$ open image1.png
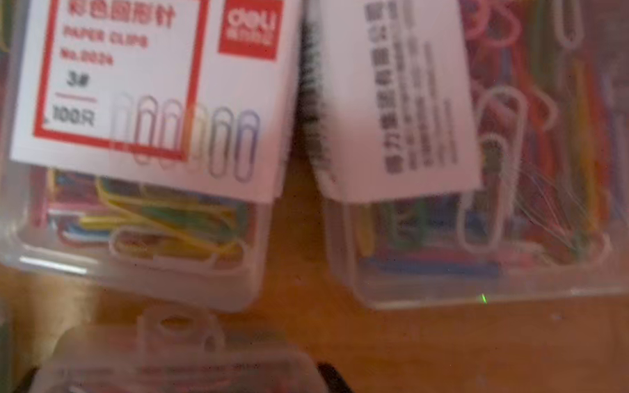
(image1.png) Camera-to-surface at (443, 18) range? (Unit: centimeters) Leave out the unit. 8.2
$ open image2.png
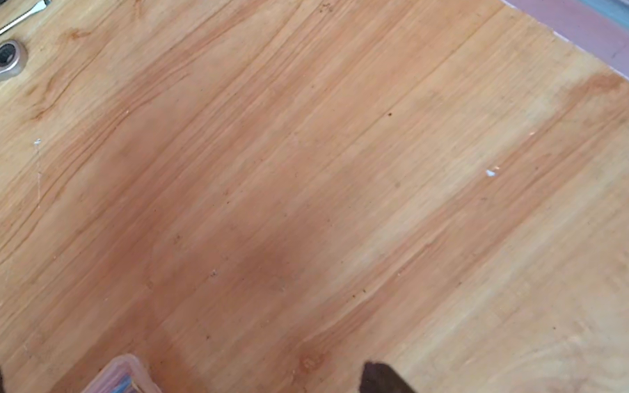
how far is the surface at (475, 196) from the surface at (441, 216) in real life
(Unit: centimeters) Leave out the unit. 1.3
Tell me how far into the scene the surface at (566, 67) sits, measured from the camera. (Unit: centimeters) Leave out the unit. 20.1
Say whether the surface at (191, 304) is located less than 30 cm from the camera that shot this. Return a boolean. true
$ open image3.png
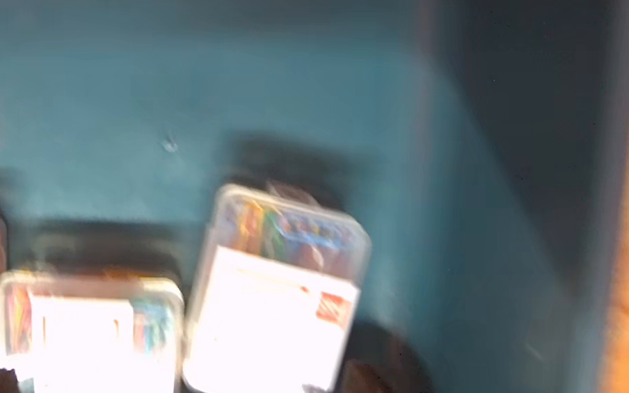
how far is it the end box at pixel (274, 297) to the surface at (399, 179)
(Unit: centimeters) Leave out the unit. 6.3
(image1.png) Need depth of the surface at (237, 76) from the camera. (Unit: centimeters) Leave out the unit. 7.7
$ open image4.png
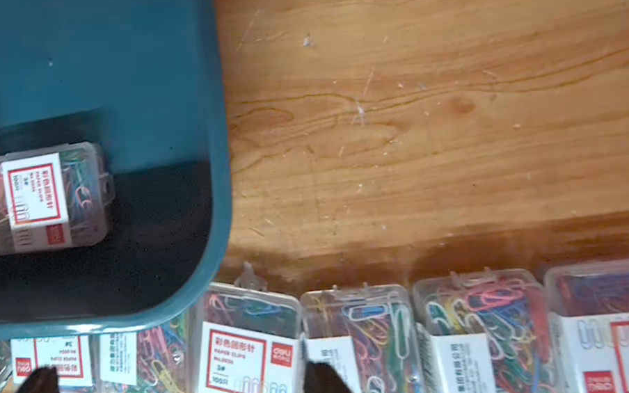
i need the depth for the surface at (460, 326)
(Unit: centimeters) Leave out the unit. 24.4
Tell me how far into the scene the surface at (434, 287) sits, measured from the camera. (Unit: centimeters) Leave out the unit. 24.9
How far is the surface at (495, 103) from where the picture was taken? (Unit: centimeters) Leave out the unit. 25.4
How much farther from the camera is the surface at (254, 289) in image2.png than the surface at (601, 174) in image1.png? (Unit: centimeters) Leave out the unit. 9.3
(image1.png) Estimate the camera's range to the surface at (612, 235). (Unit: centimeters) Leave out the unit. 9.8
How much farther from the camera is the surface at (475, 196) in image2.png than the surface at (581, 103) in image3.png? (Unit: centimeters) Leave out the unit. 6.1
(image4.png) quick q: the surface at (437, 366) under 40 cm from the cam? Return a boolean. true
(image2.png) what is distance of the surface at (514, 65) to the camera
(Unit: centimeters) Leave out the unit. 20.2
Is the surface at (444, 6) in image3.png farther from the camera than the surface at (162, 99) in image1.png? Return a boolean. true
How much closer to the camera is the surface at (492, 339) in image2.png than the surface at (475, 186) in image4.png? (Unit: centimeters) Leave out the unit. 7.7
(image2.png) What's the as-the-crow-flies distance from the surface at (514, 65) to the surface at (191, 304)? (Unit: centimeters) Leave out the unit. 15.1
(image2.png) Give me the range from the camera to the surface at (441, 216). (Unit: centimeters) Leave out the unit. 19.1
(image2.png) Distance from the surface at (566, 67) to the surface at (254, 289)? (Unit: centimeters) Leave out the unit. 14.0
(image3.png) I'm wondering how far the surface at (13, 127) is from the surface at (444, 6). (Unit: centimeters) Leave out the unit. 16.6
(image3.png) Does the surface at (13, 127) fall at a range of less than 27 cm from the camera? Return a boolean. true
